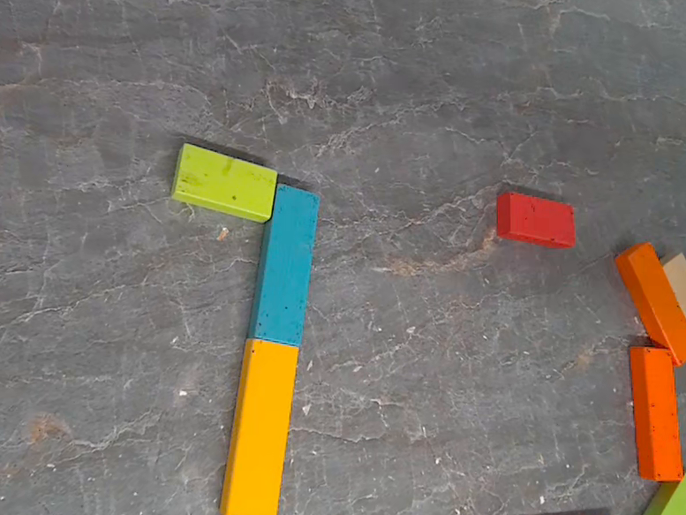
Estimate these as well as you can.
Prompt: What depth would a depth sensor at the camera report for point (x=44, y=204)? [inches] No need to be exact. Spell it out.
Response: twelve inches

Prompt: How far does point (x=521, y=216) lie from the point of view of this shot? [inches] No need to be exact. Spell it out.
Response: eighteen inches

Prompt: Measure the straight-line distance from point (x=555, y=356) to point (x=521, y=216). [inches] No need to be exact. Spell it out.
Response: four inches

Prompt: Find the distance between point (x=500, y=22) and point (x=669, y=212). [inches] No need to be exact. Spell it out.
Response: eight inches

